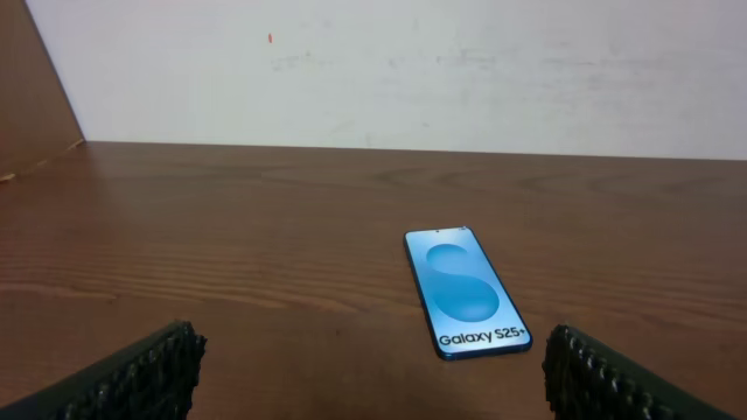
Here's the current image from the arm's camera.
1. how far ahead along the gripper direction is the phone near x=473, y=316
Approx. 0.167m.
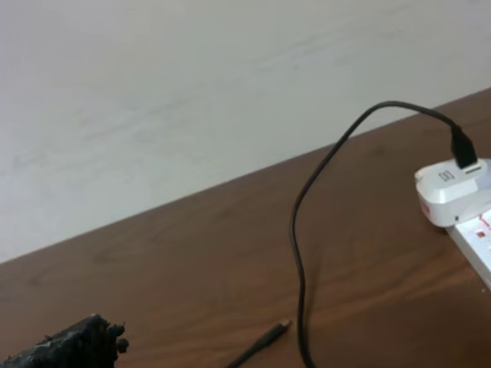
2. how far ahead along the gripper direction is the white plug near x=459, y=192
Approx. 0.236m.
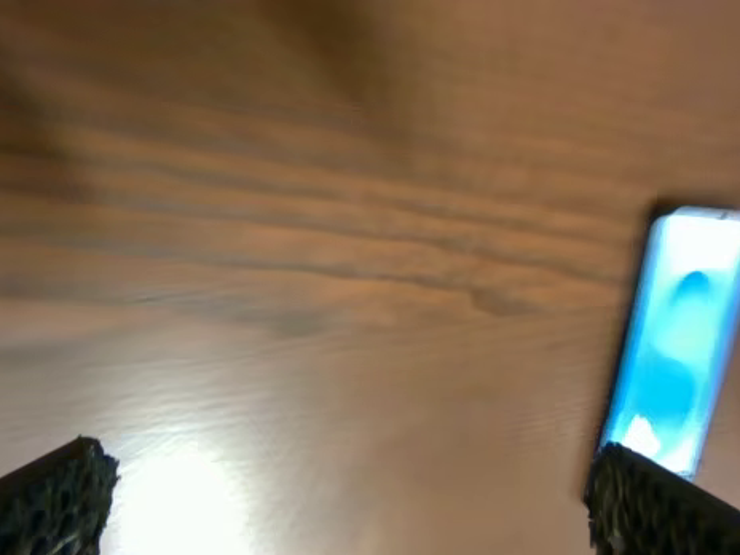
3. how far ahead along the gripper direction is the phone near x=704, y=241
Approx. 0.163m.
